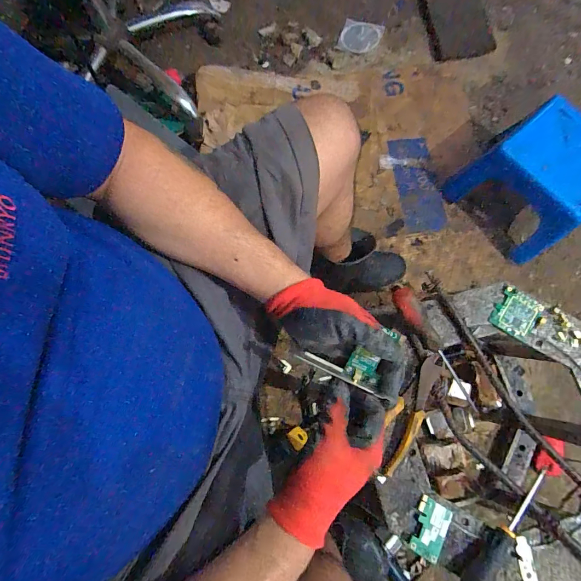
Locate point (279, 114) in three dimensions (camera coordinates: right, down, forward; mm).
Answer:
(-14, -214, 421)

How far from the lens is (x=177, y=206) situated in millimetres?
342

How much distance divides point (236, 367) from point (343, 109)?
1.106 ft

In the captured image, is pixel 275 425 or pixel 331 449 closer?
pixel 331 449

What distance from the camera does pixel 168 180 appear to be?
33.4cm

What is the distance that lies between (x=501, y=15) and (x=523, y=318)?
1.151m

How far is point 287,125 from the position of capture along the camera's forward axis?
0.408 metres

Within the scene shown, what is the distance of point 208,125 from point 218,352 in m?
0.763

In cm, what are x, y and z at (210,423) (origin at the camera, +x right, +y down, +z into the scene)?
(-8.7, 14.5, 37.7)

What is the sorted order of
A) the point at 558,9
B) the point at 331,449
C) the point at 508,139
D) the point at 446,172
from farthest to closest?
the point at 558,9
the point at 446,172
the point at 508,139
the point at 331,449

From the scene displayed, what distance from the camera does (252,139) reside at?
1.346 feet

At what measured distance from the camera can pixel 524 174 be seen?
30.79 inches

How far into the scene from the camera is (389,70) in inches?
40.07

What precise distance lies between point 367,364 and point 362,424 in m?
0.061

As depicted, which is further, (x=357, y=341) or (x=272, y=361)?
(x=272, y=361)

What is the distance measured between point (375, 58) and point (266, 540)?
1.192 meters

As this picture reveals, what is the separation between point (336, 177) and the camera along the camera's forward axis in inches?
18.12

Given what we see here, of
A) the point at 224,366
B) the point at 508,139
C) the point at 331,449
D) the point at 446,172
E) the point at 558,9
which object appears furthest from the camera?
the point at 558,9

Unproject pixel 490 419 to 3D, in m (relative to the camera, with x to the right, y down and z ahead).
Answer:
(0.464, 0.299, 0.804)

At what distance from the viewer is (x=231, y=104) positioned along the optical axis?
959 millimetres

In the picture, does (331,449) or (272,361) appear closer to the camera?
(331,449)

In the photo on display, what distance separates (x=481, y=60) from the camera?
103.2 cm

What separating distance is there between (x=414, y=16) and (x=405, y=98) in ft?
0.891
